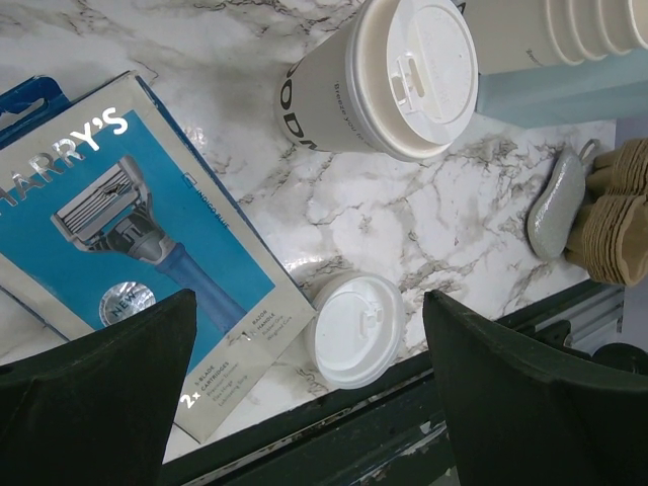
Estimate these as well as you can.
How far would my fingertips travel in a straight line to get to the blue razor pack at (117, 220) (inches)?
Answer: 4.8
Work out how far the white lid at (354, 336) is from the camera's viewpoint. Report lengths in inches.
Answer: 12.8
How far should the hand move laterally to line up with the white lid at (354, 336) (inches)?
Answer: right 1.2
